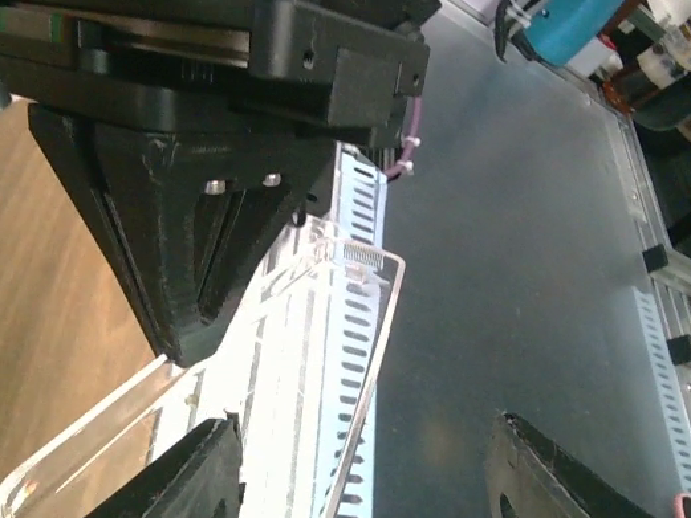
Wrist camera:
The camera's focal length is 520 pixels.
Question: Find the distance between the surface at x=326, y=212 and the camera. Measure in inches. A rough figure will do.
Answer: 15 in

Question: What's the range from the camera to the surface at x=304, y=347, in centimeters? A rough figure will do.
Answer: 32 cm

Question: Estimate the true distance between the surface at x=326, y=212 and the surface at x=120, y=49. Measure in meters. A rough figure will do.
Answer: 0.27 m

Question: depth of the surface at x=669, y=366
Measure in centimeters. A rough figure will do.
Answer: 55 cm

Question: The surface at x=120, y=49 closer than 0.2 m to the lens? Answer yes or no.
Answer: yes

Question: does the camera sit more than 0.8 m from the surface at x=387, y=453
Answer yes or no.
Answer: no

